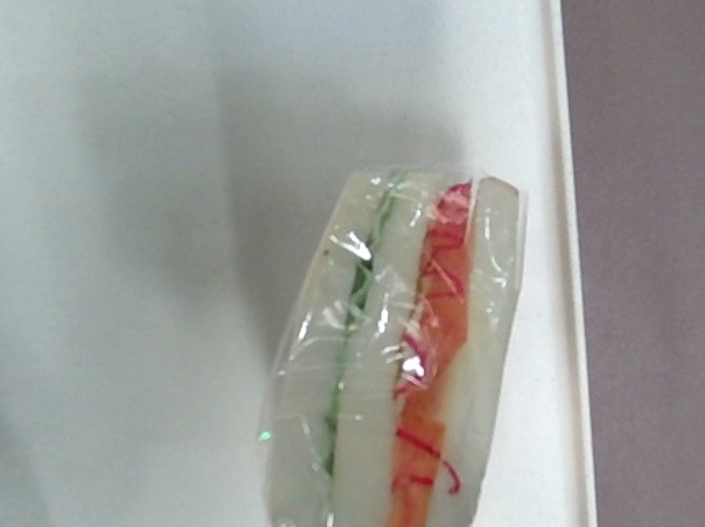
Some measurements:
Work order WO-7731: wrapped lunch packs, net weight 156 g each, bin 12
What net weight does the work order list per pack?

The work order lists 156 g per pack.

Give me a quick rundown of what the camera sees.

A clear-wrapped item that looks like a layered sandwich, with white layers and green and orange-red fillings, sits at the lower middle and runs off the bottom of the frame. It rests on a plain off-white surface with a raised edge on the right. Beyond that edge is a plain brownish-purple area, and soft shadows fall on the left.

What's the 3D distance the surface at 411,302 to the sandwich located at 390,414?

About 2.8 centimeters.

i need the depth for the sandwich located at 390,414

About 12.6 centimeters.

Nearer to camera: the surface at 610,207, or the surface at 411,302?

The surface at 411,302.

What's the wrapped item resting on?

It's on a plain, smooth off-white surface that looks like a tray or board.

